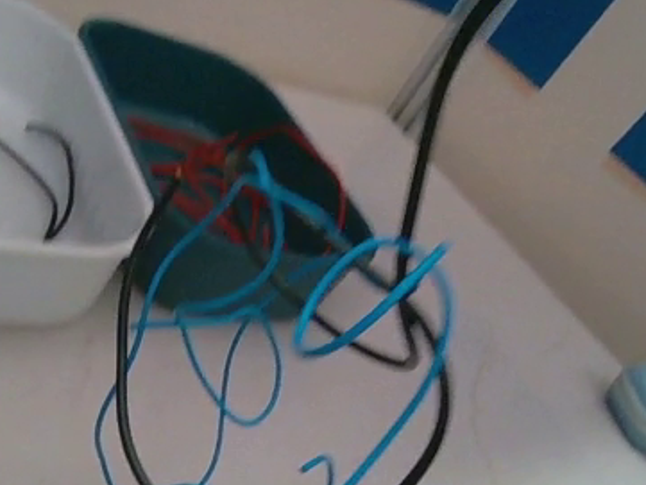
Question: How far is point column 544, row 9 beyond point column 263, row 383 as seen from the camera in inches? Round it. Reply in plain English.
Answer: Depth-wise, point column 544, row 9 exceeds point column 263, row 383 by 18 inches.

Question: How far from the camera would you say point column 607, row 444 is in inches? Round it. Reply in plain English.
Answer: The camera is separated from point column 607, row 444 by 22 inches.

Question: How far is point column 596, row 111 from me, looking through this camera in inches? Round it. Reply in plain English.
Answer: The depth at point column 596, row 111 is 32 inches.

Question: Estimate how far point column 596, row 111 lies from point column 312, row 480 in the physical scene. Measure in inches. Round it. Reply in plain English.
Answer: A straight line from point column 312, row 480 to point column 596, row 111 would be 24 inches long.

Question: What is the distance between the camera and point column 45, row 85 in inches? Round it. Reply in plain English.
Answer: The camera is separated from point column 45, row 85 by 18 inches.

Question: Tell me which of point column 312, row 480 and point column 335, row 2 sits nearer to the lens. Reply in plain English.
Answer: In the comparison between point column 312, row 480 and point column 335, row 2, the closer to the camera is point column 312, row 480.

